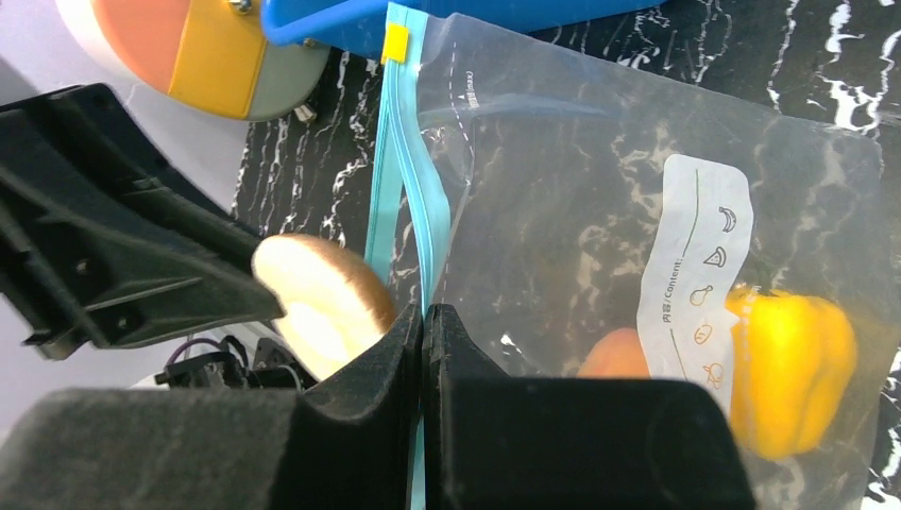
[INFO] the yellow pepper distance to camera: 22.0 cm
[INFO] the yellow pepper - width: 6.2 cm
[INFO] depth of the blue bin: 38.4 cm
